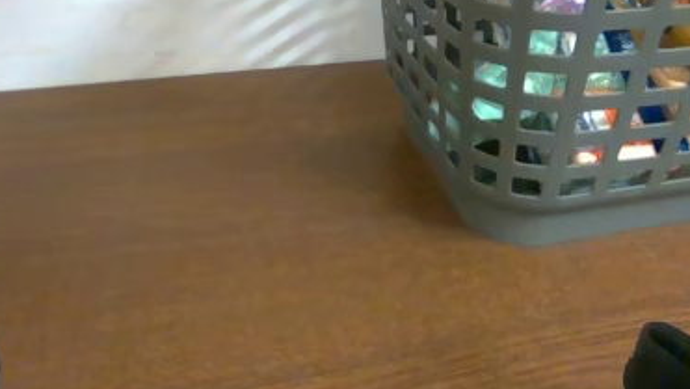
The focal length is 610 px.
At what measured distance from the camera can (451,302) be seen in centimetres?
35.0

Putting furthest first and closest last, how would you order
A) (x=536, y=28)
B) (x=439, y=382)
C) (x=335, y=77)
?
(x=335, y=77) → (x=439, y=382) → (x=536, y=28)

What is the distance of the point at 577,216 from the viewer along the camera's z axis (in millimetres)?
379

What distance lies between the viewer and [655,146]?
357mm

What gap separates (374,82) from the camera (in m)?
0.590

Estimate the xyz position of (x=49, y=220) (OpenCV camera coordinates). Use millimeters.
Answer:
(-203, 18, 411)

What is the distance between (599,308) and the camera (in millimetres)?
346

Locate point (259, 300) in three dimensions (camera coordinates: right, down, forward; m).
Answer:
(-0.049, 0.060, 0.350)

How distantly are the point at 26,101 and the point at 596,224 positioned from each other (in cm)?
50.6

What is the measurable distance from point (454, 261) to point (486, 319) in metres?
0.048

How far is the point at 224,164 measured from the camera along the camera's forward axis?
0.468 m

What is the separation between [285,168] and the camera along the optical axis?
0.465 meters

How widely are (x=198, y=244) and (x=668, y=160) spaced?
291mm

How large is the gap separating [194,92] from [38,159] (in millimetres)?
158

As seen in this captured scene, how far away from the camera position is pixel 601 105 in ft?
1.028

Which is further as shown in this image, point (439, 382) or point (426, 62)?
point (426, 62)

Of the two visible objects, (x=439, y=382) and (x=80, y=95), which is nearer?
(x=439, y=382)

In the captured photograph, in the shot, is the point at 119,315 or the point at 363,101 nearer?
the point at 119,315

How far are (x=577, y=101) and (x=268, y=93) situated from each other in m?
0.329

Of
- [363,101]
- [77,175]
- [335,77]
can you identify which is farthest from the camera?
[335,77]

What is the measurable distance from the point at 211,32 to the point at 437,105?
301mm

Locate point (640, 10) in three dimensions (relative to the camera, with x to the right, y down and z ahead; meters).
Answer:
(0.139, -0.087, 0.279)

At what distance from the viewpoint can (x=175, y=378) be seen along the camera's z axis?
12.08 inches
